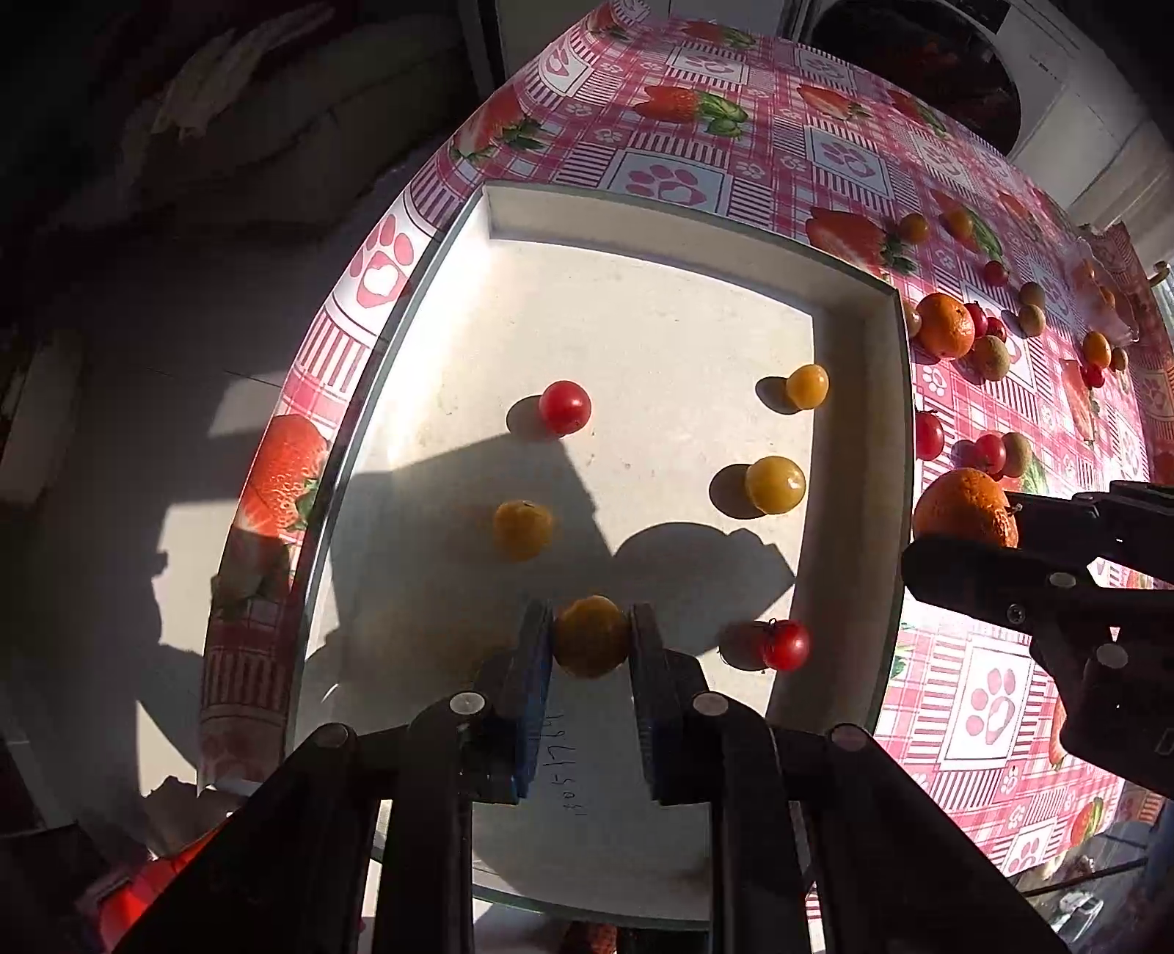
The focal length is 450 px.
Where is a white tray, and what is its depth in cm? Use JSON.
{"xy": [660, 220], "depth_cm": 18.3}
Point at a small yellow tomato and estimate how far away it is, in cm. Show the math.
Pixel: (591, 635)
Opposite edges: (592, 596), (592, 679)
Size in pixels = 679 - 596 = 83 px
Actual size ≈ 2.2 cm
Distance = focal length * actual size / size in pixels = 450 * 2.2 / 83 = 11.9 cm
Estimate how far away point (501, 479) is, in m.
0.18
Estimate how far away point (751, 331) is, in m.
0.20
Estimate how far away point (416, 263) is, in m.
0.19
